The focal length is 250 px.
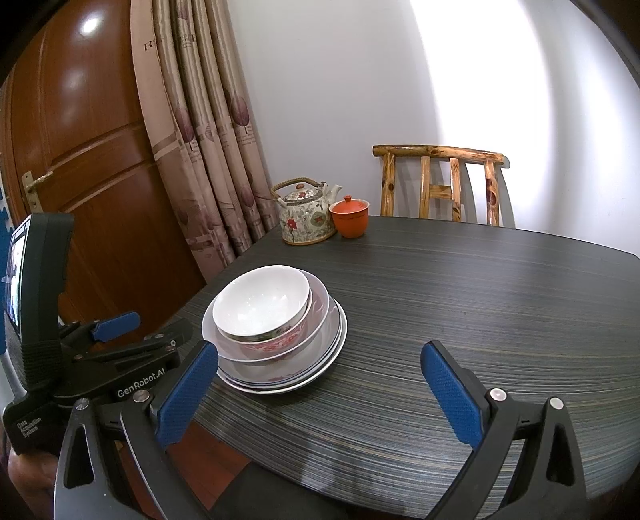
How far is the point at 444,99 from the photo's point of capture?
1.659ft

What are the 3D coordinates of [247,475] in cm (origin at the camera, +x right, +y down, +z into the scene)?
(-7.1, 20.9, 18.1)

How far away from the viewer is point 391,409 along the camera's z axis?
22.2cm

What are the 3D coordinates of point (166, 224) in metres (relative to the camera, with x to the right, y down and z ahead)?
(-0.590, -0.183, 0.828)

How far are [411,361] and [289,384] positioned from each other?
14.5 cm

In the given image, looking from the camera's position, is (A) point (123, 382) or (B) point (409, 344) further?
(B) point (409, 344)

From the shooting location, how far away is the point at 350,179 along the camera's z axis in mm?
817

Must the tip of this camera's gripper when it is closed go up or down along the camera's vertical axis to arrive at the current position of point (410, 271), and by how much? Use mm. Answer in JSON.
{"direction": "up", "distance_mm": 36}

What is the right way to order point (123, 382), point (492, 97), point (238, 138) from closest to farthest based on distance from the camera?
point (123, 382) < point (492, 97) < point (238, 138)

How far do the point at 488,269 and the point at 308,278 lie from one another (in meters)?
0.326

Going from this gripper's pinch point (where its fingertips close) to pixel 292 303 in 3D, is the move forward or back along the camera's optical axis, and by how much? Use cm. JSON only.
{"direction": "forward", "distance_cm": 12.1}

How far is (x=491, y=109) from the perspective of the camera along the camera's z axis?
447 mm

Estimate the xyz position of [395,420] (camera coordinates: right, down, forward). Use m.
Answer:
(0.081, 0.153, 0.211)

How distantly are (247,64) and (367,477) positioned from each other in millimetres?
1195

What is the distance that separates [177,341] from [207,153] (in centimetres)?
80.0

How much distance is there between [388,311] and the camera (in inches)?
13.44

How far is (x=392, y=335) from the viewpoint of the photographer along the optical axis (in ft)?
1.003

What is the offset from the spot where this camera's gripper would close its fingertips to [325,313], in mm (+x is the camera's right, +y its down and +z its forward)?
(8, 6, 119)

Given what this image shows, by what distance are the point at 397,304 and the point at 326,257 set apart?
0.627 feet

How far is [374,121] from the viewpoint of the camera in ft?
2.146

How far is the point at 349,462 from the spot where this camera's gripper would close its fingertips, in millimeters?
160

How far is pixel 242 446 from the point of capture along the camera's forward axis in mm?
210

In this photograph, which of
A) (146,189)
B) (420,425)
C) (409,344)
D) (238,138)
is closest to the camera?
(420,425)

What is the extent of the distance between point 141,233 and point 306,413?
2.870ft

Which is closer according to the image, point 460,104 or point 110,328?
point 110,328

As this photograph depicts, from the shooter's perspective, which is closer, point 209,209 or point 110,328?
point 110,328

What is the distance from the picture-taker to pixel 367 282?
0.407 m
